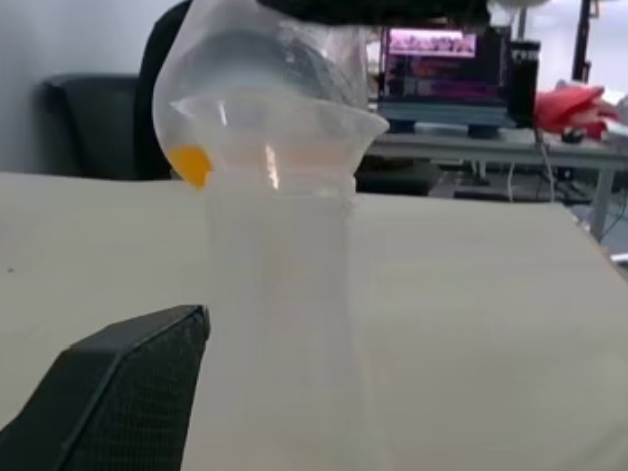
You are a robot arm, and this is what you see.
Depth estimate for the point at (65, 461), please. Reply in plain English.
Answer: About 2.4 inches from the camera.
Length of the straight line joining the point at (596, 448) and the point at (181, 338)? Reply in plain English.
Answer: Estimated: 10.8 inches.
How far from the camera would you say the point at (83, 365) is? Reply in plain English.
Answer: The camera is 2.9 inches from the point at (83, 365).
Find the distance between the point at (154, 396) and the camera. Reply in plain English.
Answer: About 3.2 inches from the camera.
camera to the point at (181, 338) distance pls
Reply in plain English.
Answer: Roughly 3.6 inches from the viewpoint.
